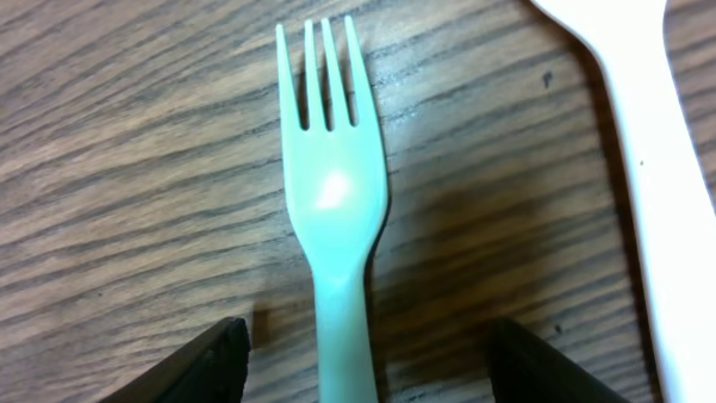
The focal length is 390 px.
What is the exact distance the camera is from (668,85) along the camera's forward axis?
0.084 metres

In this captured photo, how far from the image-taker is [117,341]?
0.113m

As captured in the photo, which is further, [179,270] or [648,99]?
[179,270]

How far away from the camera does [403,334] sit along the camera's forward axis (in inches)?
4.00

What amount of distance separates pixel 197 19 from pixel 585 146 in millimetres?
104

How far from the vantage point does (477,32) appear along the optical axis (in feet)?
0.307

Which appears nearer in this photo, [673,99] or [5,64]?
[673,99]

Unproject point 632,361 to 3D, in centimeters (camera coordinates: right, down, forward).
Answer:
(6.8, 4.0, 9.5)

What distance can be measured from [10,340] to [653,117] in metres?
0.184

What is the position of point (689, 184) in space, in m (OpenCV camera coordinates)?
(0.075, -0.004, 0.086)

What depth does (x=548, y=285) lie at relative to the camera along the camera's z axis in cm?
9.6

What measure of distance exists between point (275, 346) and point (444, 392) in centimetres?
4.7

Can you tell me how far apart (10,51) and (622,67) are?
160 mm

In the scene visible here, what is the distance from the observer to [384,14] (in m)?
0.096

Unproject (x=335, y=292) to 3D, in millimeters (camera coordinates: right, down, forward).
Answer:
(-6, 23, 98)

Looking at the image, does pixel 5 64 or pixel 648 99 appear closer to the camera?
pixel 648 99

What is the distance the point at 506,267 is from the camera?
3.81 inches

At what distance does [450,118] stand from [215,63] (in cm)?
6.4

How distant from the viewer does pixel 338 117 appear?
97mm

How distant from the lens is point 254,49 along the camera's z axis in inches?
3.97

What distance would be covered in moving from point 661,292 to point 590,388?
4.5cm
